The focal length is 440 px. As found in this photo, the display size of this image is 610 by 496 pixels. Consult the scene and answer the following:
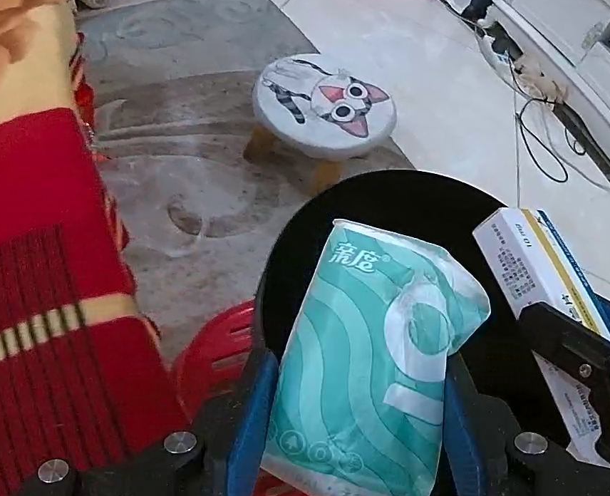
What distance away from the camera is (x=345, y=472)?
0.314ft

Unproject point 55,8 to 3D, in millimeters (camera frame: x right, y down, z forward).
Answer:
(-215, -198, 285)

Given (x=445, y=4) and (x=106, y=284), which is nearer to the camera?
(x=106, y=284)

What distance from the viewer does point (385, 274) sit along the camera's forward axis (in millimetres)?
112

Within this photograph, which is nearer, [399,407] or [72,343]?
[399,407]

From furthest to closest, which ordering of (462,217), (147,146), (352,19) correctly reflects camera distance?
(352,19)
(147,146)
(462,217)

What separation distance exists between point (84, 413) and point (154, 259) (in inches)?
23.27

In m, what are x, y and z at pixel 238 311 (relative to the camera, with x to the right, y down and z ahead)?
(-0.072, 0.067, 0.463)

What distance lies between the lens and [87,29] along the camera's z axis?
999mm

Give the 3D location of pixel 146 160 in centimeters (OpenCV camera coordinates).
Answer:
(-31.4, -17.0, 81.6)

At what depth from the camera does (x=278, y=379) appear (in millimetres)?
112

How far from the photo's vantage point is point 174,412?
0.166 meters

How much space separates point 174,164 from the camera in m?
0.824

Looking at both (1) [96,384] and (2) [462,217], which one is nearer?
(1) [96,384]

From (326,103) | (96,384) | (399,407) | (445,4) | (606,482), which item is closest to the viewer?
(606,482)

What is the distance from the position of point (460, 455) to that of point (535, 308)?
9.4cm

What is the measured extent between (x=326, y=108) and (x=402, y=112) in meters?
0.389

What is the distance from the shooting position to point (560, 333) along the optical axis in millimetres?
140

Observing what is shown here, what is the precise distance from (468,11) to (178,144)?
129.3 cm

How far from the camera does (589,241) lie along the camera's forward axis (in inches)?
39.01

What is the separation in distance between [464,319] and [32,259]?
184 mm

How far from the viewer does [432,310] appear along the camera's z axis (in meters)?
0.107

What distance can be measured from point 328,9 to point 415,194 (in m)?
1.241
